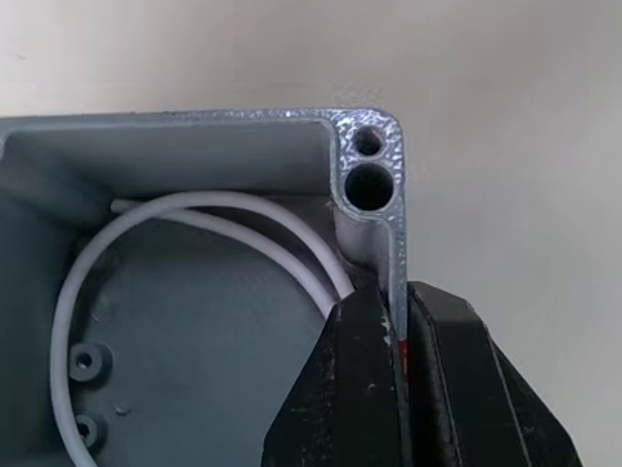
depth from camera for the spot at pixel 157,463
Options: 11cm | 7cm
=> 11cm
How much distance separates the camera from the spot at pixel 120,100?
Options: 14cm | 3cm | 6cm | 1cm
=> 14cm
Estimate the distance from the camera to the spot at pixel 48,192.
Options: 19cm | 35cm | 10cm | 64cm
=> 10cm
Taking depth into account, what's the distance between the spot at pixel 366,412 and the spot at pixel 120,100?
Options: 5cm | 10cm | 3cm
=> 10cm
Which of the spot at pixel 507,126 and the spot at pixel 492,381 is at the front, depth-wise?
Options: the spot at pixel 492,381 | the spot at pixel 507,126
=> the spot at pixel 492,381
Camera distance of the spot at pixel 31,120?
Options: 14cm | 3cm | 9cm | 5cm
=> 9cm
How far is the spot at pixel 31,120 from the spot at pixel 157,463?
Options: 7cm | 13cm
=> 7cm
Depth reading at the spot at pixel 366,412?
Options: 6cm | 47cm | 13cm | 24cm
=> 6cm
